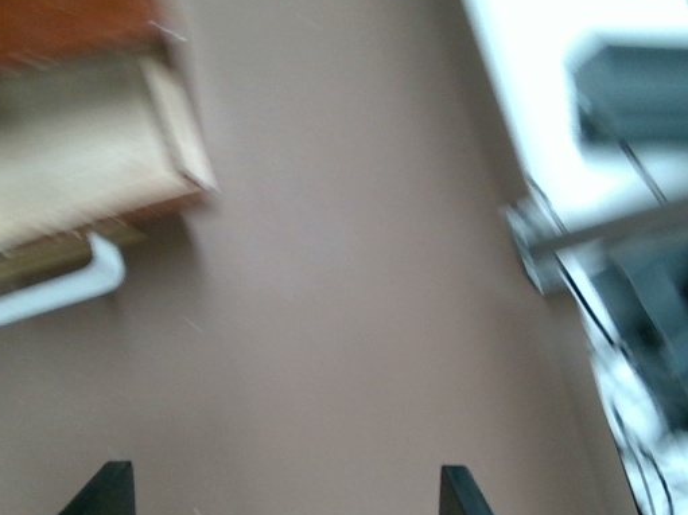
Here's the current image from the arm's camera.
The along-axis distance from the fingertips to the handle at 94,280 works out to 34.3 centimetres.
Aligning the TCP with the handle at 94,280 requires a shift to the left.
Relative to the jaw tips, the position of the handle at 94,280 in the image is higher.
